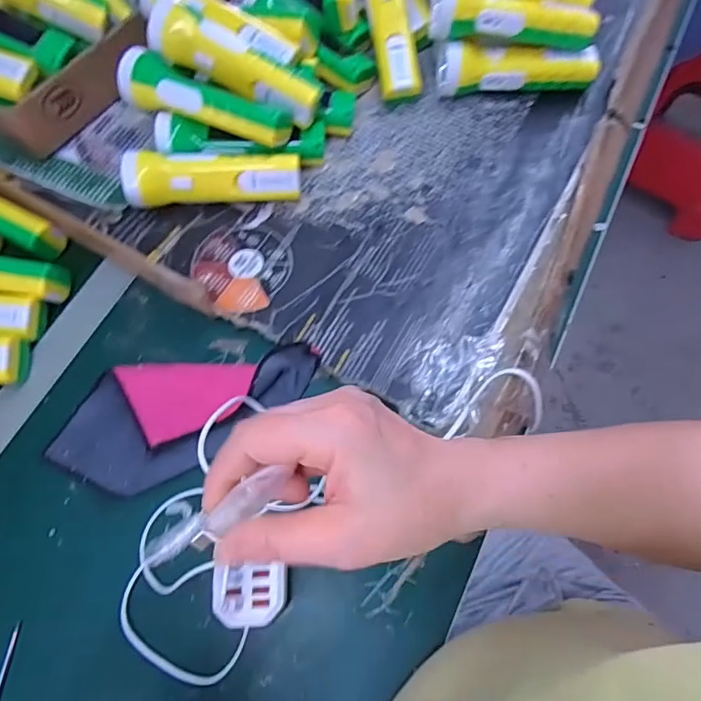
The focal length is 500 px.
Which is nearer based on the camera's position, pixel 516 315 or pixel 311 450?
pixel 311 450

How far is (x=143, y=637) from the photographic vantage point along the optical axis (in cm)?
36.9

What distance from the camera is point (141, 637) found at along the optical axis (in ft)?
1.211

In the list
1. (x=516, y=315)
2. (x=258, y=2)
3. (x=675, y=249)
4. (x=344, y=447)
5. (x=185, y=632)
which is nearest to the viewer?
(x=344, y=447)

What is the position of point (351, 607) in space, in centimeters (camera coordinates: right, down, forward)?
(0.1, 19.7, 37.9)

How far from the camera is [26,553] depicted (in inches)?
15.76

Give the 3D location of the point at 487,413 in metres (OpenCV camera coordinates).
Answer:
(0.108, 0.050, 0.391)

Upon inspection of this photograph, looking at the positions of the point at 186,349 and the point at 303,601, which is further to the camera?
the point at 186,349

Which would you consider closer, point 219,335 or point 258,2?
point 219,335

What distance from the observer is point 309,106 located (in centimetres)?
48.1

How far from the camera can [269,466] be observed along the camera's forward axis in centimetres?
23.3

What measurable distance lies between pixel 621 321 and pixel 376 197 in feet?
3.332

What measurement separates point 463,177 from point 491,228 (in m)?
0.068

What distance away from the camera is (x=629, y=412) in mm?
1154

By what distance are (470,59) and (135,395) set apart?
475 mm

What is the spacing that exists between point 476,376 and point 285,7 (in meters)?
0.487

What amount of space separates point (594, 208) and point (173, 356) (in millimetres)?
429

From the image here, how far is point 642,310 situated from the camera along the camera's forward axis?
1.272 metres

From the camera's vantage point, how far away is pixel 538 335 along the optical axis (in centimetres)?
41.3

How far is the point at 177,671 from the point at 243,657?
0.048 m

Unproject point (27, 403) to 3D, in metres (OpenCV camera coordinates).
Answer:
(-0.291, 0.048, 0.447)

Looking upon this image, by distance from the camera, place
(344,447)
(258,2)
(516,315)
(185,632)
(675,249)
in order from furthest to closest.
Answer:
(675,249), (258,2), (516,315), (185,632), (344,447)

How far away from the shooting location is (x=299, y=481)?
0.245 m
